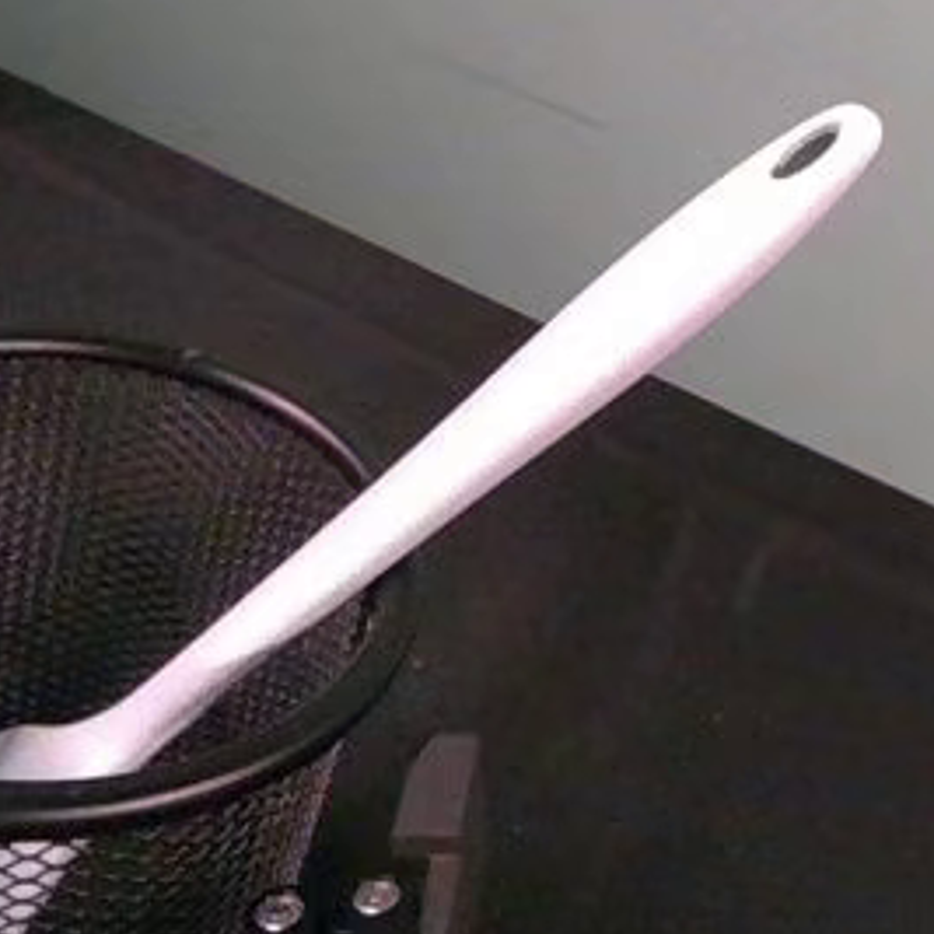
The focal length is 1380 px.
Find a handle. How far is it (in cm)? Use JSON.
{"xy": [704, 260], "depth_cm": 16.3}
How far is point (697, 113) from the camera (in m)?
0.737
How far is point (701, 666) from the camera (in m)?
0.337
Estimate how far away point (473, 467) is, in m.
0.168
